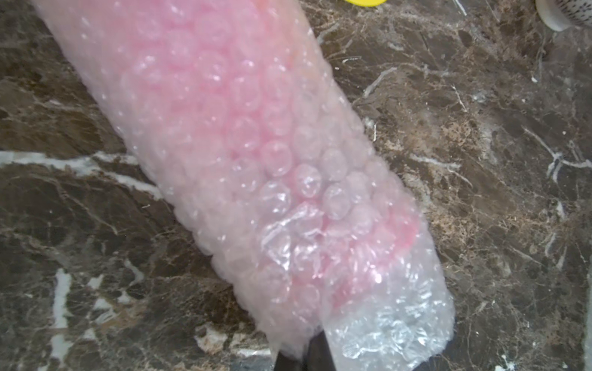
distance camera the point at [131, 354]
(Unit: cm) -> 12.5cm
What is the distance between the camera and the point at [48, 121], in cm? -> 13.9cm
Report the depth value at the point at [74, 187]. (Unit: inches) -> 5.3in
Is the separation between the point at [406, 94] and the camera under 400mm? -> Yes
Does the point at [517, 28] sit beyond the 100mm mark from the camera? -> Yes
